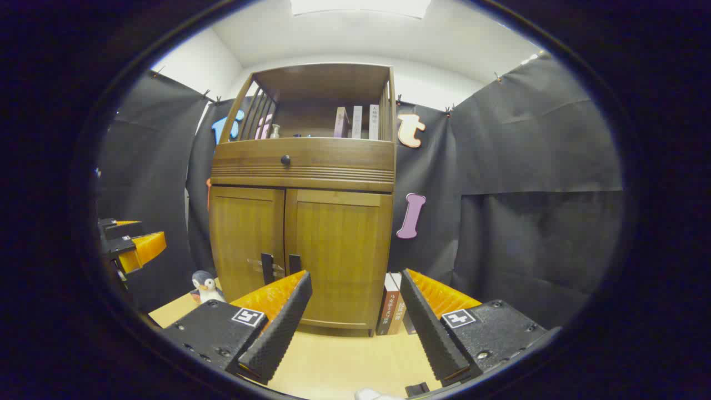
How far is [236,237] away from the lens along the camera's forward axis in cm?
43.5

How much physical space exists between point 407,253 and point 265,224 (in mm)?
857

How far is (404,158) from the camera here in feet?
3.293

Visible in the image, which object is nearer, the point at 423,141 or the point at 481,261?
the point at 481,261

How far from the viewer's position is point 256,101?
1.908 ft

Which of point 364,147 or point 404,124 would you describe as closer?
point 364,147

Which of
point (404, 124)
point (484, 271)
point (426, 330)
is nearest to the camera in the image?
point (426, 330)

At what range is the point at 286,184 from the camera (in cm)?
43.1

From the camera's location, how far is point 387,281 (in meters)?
0.543

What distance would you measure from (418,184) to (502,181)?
1.667 ft

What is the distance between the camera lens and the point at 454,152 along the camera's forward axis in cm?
102.4

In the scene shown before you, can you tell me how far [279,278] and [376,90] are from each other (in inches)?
36.81

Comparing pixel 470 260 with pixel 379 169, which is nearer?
pixel 379 169

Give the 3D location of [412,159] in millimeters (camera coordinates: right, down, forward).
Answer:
(338, -307, 1011)

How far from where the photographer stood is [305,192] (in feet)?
1.437

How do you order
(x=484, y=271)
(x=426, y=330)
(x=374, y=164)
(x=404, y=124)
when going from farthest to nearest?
(x=404, y=124)
(x=484, y=271)
(x=374, y=164)
(x=426, y=330)

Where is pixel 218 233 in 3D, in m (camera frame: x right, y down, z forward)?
(-0.441, 0.104, 0.427)

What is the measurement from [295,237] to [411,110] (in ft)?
3.769

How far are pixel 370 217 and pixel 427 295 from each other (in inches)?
13.65

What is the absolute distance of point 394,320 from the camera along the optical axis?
50.0 centimetres

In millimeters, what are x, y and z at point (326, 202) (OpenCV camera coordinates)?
(-77, -5, 440)

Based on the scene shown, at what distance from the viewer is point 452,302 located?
85mm

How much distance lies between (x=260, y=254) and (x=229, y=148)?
0.380 metres
